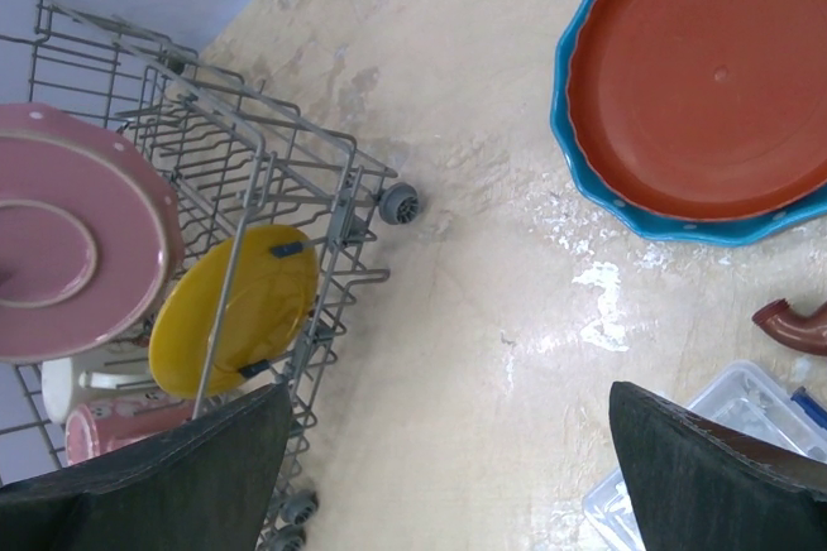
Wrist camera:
**Question:** If this photo were printed on thin paper and viewed from the front, which side would the red-orange plate @ (746,58) be on, right or left?
**Answer:** Right

**Question:** From which side should air be blown at the pink dotted plate @ (43,204) to move it toward the photo's middle, right or left?
**Answer:** Left

